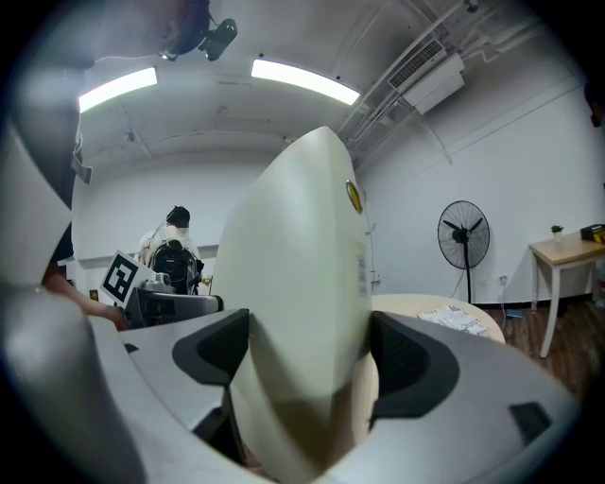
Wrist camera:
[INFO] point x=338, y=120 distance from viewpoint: 191 centimeters
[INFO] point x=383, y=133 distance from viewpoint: 201 centimeters
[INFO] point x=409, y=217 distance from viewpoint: 196 centimeters
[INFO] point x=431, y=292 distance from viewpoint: 167 centimeters
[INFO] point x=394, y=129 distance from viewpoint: 181 centimeters
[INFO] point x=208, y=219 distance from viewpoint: 175 centimeters
